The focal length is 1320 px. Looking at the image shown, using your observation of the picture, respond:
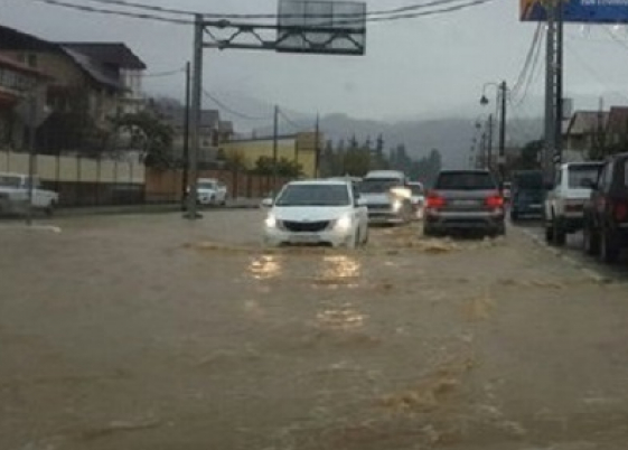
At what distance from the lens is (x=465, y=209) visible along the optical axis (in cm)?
2855

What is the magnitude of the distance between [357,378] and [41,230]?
21527 millimetres

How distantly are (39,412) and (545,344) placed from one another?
15.2ft

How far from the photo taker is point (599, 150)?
59.8 meters

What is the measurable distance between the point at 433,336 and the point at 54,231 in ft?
63.0

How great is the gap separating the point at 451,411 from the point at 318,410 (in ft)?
2.74

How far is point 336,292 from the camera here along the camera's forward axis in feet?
50.8

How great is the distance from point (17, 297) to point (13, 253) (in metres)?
6.94

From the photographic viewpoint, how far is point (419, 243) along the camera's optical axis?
1026 inches

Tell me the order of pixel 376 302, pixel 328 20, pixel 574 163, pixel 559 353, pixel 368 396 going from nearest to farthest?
pixel 368 396, pixel 559 353, pixel 376 302, pixel 574 163, pixel 328 20

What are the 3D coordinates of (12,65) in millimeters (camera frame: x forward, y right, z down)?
(73766, -16695, -8856)

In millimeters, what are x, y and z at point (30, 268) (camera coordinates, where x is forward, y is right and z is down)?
(19191, -4072, 618)

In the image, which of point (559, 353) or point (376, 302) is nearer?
point (559, 353)

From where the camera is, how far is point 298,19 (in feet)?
142

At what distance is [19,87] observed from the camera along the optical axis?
243ft

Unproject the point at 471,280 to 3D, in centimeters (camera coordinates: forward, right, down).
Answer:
(1719, 206, 72)

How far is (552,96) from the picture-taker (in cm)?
3707

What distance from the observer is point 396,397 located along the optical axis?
8670 millimetres

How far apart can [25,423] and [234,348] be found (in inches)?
128

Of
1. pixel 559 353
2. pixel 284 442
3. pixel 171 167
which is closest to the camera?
pixel 284 442

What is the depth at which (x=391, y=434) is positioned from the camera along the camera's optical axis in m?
7.56

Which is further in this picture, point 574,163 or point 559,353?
point 574,163

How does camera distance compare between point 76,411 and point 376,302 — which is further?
point 376,302
